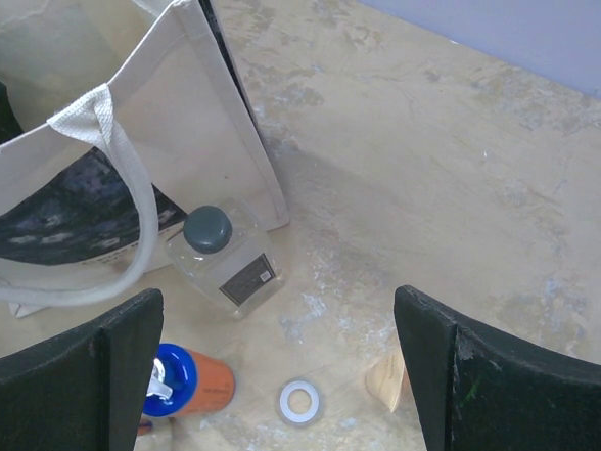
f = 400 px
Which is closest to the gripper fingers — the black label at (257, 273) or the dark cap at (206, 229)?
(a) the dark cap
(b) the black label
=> (a) the dark cap
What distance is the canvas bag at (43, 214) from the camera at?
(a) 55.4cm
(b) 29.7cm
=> (b) 29.7cm
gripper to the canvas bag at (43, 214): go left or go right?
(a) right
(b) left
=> (b) left
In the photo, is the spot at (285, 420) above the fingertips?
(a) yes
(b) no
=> (b) no
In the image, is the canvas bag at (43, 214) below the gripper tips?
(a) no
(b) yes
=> (a) no
